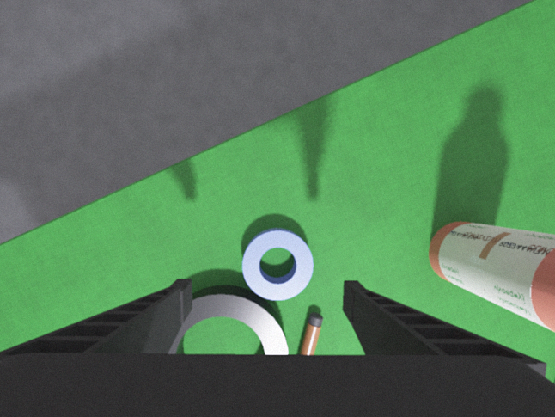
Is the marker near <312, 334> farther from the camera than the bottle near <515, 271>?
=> Yes
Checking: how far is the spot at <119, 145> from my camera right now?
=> 1050 mm
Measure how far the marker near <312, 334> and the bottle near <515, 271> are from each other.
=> 155 mm
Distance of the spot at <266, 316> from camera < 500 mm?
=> Yes
